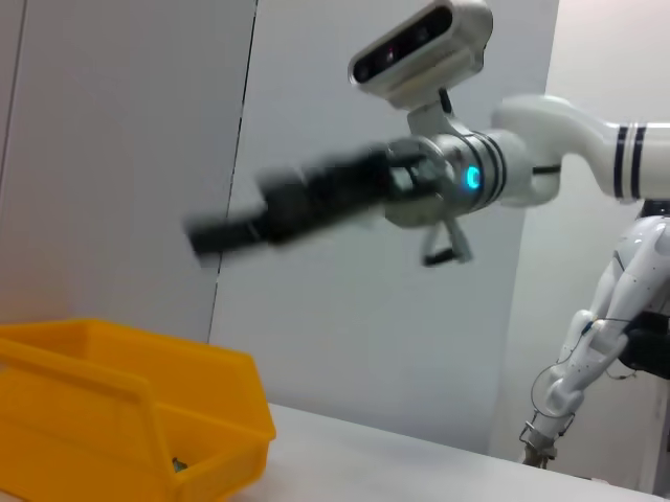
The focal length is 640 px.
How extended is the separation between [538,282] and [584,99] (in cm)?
72.2

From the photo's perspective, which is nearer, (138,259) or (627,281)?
(138,259)

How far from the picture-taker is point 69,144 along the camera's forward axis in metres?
0.577

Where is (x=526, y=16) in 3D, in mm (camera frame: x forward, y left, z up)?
(805, -248, 298)

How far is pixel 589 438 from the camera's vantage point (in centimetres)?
233.6

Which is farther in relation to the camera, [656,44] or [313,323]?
[656,44]

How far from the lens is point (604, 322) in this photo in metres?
1.831

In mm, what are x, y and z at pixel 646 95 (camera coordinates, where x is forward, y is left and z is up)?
(2397, -1184, 591)

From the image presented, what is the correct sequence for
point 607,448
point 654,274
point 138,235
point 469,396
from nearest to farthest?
point 138,235 < point 469,396 < point 654,274 < point 607,448

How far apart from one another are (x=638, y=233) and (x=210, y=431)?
5.587ft

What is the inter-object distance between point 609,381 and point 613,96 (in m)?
1.061

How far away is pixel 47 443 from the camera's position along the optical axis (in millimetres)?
467

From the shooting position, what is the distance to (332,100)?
33.79 inches

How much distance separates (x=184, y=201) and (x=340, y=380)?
1.018 feet

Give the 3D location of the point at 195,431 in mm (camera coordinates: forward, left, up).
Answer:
(555, 115, -154)

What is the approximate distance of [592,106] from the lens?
2449mm

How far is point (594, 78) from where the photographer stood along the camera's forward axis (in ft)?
8.015

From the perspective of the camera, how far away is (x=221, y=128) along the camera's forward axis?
33.06 inches

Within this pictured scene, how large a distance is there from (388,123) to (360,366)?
323mm

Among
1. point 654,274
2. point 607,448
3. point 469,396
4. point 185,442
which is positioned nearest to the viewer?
point 185,442

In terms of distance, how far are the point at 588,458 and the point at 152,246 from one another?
6.941 ft

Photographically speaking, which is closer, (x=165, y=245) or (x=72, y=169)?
(x=72, y=169)

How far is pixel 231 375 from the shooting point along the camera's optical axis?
0.545 meters
